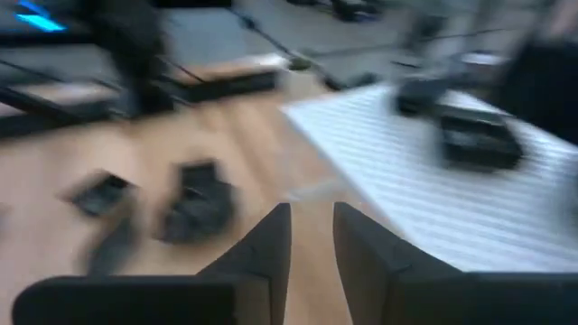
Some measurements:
relative depth the spot at pixel [48, 183] wrt the spot at pixel [35, 234] (millimeters) ... 62
camera depth of the spot at pixel [116, 225] (millimeters) ... 351
camera-nearest of the spot at pixel [193, 304] and the spot at pixel [549, 165] ... spot at pixel [193, 304]
greater camera distance (the spot at pixel [124, 137], the spot at pixel [366, 165]) ... spot at pixel [124, 137]
point-to-point distance the spot at pixel [48, 183]–the spot at pixel [549, 165] (millimeters) ... 577
direct distance the spot at pixel [116, 225]–the spot at pixel [35, 234] (millimeters) ... 89
